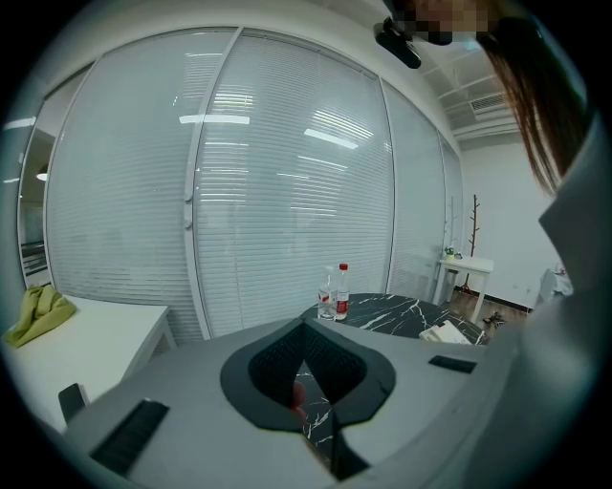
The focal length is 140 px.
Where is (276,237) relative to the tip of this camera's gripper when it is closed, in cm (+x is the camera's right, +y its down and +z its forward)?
(-13.1, -8.1, 49.3)

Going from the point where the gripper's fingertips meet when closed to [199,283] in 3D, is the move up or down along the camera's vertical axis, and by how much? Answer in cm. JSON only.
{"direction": "down", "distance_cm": 10.3}

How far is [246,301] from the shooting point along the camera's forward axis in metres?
0.59

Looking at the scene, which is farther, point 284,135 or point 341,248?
point 341,248

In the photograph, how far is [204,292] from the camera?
0.51 m

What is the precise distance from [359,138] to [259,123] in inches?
21.38

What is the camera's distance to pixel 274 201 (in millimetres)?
578

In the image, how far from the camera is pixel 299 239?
64.3 cm

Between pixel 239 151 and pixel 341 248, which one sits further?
pixel 341 248

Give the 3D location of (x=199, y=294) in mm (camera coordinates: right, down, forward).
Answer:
(-421, 202, 477)

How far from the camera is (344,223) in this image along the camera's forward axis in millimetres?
722

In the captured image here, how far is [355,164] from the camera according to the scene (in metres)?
0.70

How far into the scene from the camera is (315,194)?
638mm

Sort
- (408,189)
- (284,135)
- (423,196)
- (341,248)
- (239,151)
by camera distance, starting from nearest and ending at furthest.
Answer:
(239,151), (284,135), (341,248), (408,189), (423,196)

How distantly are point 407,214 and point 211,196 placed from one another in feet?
3.88

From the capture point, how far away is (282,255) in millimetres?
623

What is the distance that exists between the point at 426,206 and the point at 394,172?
1.798 feet

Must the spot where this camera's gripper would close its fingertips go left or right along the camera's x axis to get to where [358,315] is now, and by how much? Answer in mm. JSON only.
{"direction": "right", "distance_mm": 215}

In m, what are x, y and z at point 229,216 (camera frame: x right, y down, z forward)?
(-0.299, -0.107, 0.517)

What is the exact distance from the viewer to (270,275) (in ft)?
2.01

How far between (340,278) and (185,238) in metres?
0.60

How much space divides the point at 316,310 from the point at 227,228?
0.51 meters

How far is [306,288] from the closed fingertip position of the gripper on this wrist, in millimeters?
606

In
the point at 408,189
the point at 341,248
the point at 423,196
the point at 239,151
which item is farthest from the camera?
the point at 423,196

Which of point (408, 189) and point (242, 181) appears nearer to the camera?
point (242, 181)

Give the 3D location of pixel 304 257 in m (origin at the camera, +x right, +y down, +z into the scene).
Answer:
(-0.005, 0.064, 0.665)

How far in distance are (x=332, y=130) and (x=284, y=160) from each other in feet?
1.06
